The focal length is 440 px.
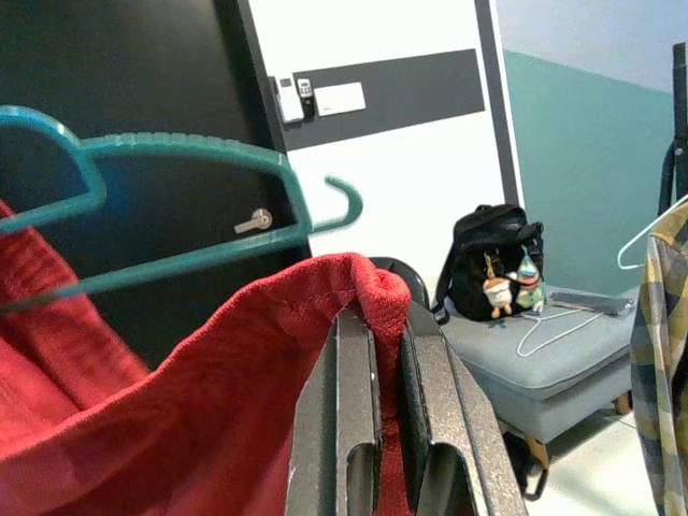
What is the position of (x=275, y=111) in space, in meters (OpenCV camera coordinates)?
(-0.201, -0.409, 1.260)

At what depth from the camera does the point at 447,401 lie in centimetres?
7.2

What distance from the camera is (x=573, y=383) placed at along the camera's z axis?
1054 millimetres

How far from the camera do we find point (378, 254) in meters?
1.440

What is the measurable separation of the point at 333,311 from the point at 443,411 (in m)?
0.040

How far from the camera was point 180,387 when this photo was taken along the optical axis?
11.5 centimetres

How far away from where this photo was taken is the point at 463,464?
0.064 m

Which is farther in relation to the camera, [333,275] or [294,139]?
[294,139]

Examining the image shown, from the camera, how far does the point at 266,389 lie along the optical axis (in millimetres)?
117

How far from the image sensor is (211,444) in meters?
0.124

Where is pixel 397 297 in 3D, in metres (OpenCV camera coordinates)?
(0.010, 0.009, 0.084)

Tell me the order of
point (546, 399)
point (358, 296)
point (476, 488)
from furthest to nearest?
1. point (546, 399)
2. point (358, 296)
3. point (476, 488)

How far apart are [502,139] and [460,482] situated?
1.673 m

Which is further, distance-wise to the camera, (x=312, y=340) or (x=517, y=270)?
(x=517, y=270)

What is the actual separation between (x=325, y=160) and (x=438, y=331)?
1.296 m

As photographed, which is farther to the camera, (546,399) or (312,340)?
(546,399)

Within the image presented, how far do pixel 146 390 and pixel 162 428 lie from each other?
0.015 metres

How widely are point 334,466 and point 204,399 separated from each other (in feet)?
0.221

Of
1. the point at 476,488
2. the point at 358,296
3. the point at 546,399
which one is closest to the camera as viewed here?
the point at 476,488

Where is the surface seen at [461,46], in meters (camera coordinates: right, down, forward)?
(0.404, -0.705, 1.484)

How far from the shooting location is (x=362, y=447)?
0.065 m

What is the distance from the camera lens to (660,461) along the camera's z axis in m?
0.678
